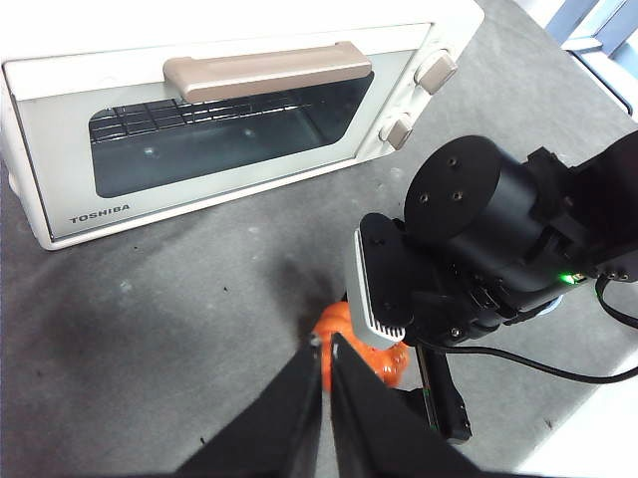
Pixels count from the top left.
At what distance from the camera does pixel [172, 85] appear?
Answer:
roughly 252 millimeters
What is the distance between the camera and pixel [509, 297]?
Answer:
roughly 254 millimeters
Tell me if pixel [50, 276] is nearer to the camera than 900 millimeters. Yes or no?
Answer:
yes
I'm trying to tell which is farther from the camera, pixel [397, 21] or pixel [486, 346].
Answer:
pixel [486, 346]
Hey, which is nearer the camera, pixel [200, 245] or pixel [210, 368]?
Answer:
pixel [210, 368]
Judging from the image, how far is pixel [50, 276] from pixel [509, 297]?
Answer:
roughly 333 millimeters
